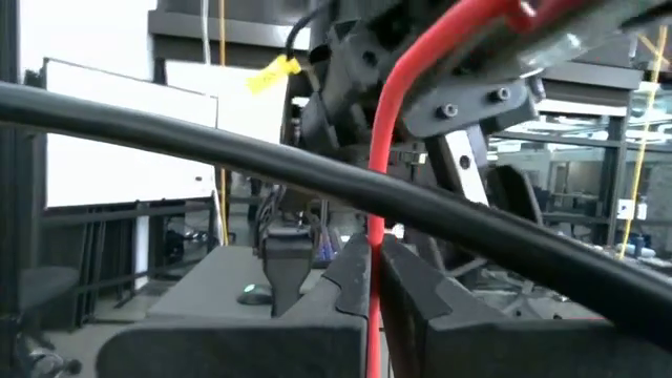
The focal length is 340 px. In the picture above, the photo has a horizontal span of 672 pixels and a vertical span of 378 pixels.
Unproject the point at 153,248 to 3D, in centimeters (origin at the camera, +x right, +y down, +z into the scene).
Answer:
(-165.7, 51.7, 295.5)

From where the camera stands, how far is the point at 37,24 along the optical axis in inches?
84.87

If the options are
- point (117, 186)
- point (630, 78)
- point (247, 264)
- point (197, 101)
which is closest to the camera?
point (247, 264)

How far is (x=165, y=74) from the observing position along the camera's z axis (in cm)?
308.9

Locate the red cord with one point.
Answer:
(383, 158)

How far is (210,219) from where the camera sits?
306.9cm

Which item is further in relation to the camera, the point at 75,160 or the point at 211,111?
the point at 211,111

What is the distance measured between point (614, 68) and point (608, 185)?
1226 millimetres

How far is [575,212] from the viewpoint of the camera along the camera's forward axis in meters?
3.764

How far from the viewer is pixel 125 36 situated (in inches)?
109.45

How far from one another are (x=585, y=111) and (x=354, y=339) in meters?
4.521

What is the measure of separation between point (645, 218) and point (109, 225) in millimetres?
5181

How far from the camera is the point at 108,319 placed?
97.73 inches

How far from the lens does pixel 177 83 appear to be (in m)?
3.099

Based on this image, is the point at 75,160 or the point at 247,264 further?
the point at 75,160

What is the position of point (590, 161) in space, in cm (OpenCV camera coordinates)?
(275.3, -31.4, 372.9)

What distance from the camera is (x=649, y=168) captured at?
363.5 cm

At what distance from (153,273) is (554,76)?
4291mm
